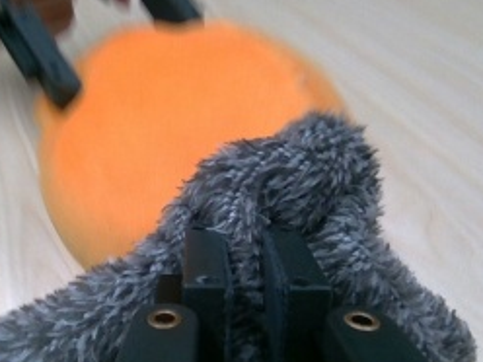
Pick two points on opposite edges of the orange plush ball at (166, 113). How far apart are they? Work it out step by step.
Real size ≈ 9.7 cm
Edges: (44, 193), (273, 43)
Apparent size = √((273 − 44)² + (193 − 43)²) = 274 px
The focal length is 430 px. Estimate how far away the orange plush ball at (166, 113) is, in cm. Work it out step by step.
Distance = focal length × real size ÷ apparent size = 430 × 9.7 ÷ 274 = 15.2 cm
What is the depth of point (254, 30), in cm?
34.5
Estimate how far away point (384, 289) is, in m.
0.090
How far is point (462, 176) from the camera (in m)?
0.224
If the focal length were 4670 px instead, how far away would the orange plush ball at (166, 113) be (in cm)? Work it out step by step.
Distance = focal length × real size ÷ apparent size = 4670 × 9.7 ÷ 274 = 165.3 cm
